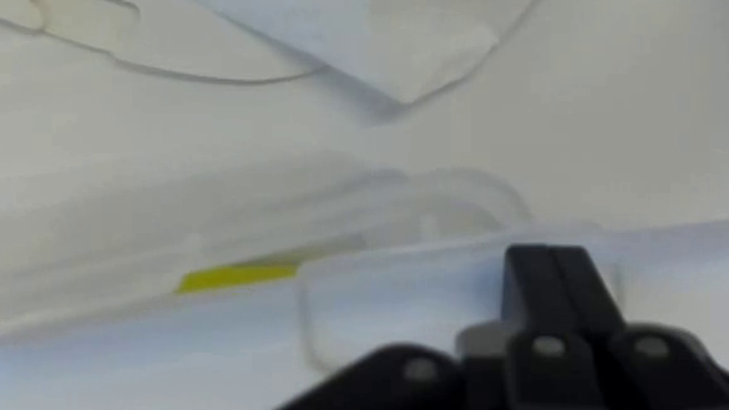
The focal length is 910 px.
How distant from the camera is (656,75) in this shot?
28.7 centimetres

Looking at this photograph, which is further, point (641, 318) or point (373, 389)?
point (641, 318)

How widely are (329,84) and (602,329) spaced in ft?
0.520

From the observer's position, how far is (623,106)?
0.289 m

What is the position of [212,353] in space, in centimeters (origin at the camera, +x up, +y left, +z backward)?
(-2.8, 2.9, -17.4)

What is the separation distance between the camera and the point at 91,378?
173 millimetres

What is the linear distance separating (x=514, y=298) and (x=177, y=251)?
0.520 feet

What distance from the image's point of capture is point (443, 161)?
288 millimetres

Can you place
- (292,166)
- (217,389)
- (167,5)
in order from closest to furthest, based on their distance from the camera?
1. (217,389)
2. (167,5)
3. (292,166)

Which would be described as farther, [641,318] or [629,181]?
[629,181]

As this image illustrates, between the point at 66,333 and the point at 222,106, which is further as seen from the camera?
the point at 222,106

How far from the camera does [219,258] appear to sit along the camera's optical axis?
29.0 cm

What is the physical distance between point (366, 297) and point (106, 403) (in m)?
0.053

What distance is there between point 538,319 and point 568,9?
0.535ft

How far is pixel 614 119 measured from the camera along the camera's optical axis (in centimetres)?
29.0

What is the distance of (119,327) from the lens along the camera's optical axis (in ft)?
0.584

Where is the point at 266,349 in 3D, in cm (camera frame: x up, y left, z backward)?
(-2.8, 1.9, -17.5)

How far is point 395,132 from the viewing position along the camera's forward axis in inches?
11.16

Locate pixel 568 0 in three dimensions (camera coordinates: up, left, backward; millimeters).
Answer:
(62, -62, -276)

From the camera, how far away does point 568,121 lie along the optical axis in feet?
0.947

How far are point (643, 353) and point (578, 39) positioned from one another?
172 mm

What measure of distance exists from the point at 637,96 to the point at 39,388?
200 mm

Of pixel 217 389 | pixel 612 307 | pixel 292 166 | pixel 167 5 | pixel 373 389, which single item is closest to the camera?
pixel 373 389
